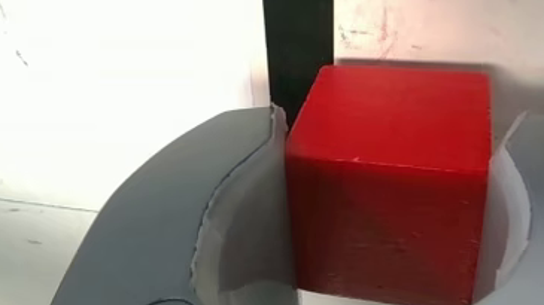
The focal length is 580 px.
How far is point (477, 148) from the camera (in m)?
0.11
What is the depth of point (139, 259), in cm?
8.2
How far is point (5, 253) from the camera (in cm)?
23.6
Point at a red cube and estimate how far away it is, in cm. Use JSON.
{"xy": [389, 143], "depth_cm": 11.3}
